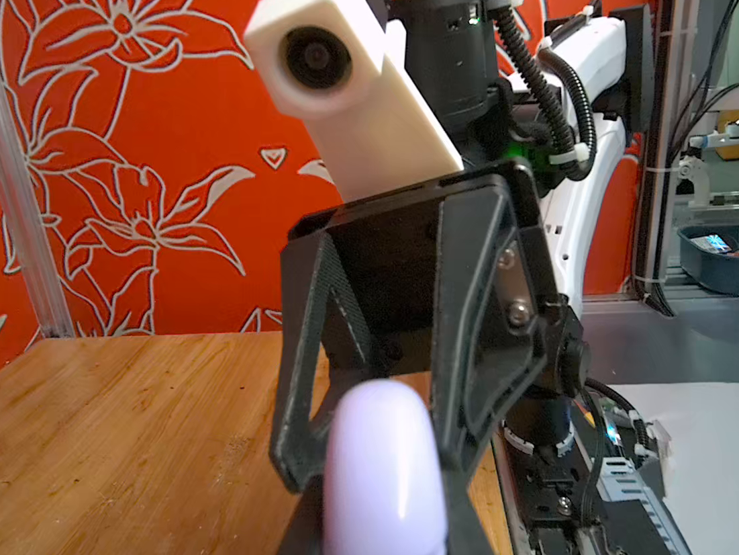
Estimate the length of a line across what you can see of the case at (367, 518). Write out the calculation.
Real span ~ 1.9 cm
Endpoints: (322, 518), (447, 518)
Span in pixels = 447 - 322 = 125 px
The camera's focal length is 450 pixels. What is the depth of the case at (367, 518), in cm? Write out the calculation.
Depth = focal length * real span / span in pixels = 450 * 1.9 / 125 = 6.8 cm
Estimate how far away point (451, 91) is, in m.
0.22
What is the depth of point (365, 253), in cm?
17.0
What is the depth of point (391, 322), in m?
0.18
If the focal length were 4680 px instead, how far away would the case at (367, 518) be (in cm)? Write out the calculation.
Depth = focal length * real span / span in pixels = 4680 * 1.9 / 125 = 71.1 cm
